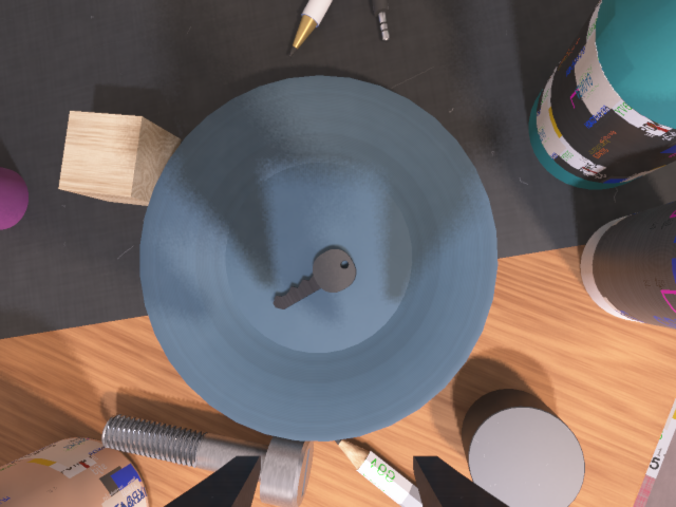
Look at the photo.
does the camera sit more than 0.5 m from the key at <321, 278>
nope
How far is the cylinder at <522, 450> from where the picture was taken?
Close to 0.185 m.
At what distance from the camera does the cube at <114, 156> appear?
I'd say 0.214 m.
